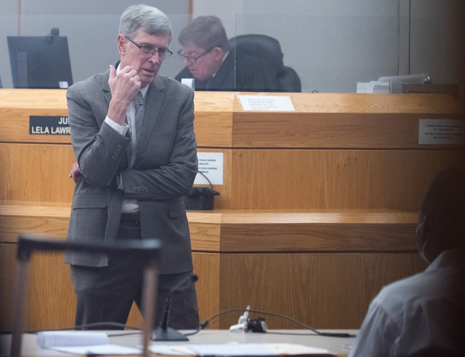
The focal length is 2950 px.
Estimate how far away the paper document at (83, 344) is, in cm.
1041.1
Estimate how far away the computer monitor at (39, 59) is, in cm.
1394.1
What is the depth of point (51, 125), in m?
13.79
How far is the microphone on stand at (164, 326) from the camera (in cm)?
1174.6
